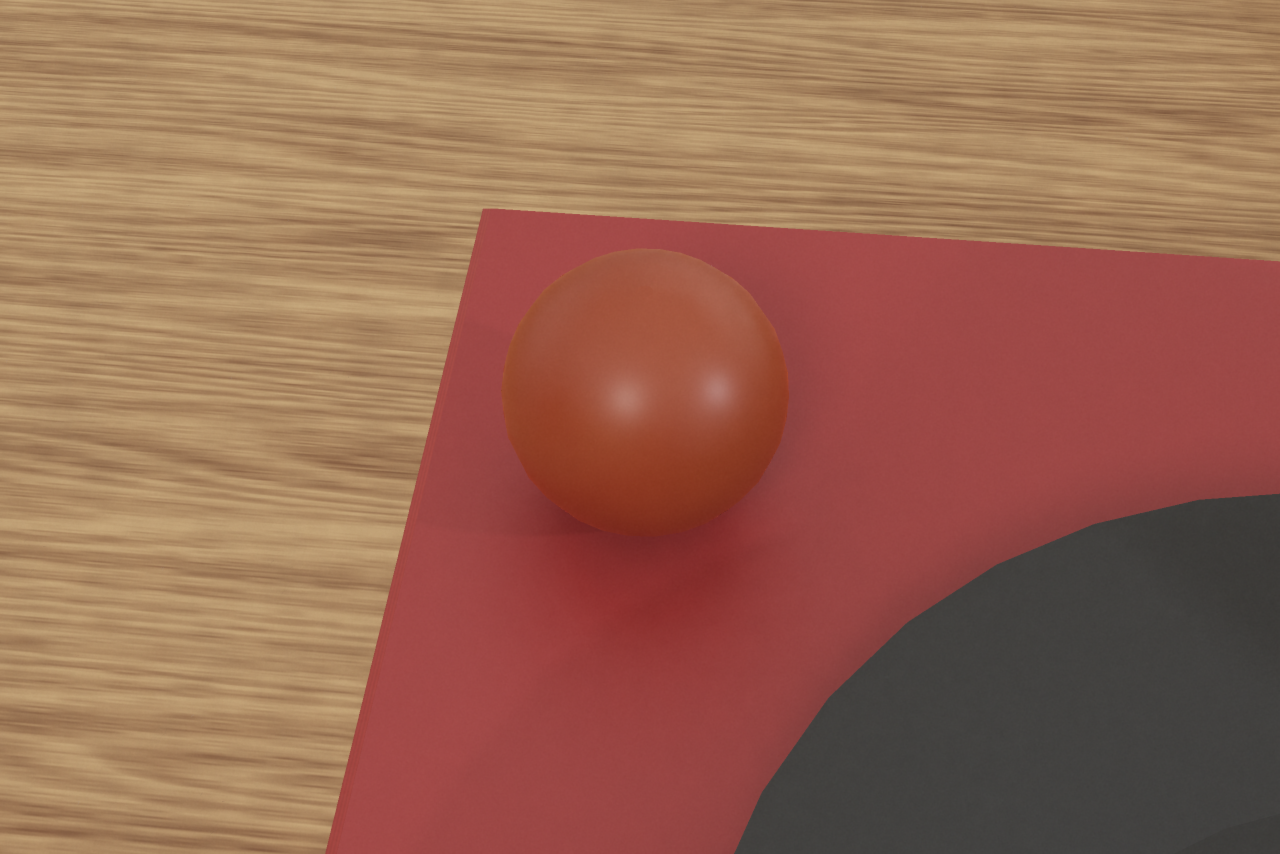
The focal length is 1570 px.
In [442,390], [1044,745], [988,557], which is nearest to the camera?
[1044,745]

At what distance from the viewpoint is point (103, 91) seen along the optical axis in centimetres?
147.3

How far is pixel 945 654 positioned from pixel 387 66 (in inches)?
54.52

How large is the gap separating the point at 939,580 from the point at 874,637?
14 mm

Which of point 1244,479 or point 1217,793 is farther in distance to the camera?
point 1244,479

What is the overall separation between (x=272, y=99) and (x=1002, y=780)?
4.525 feet

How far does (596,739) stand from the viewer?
0.21 m

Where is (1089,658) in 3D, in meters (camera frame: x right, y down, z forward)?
(0.056, 0.029, 0.197)

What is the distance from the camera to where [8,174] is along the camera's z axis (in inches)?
55.04

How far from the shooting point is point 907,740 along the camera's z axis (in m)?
0.19

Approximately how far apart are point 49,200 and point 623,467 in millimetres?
1300

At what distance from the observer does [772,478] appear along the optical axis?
9.19 inches

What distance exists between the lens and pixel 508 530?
0.746ft

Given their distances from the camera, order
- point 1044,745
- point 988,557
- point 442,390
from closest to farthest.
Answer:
point 1044,745
point 988,557
point 442,390

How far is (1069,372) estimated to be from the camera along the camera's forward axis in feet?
0.81

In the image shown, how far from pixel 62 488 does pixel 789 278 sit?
1.02m

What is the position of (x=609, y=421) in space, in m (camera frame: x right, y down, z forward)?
(-0.004, -0.001, 0.199)

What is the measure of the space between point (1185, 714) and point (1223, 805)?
0.46 inches

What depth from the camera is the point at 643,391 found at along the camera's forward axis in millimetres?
198

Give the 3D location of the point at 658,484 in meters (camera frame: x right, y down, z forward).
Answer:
(0.002, 0.007, 0.202)

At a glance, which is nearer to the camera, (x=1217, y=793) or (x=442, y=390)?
(x=1217, y=793)

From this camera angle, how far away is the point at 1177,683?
19.8cm

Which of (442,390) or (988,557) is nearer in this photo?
(988,557)
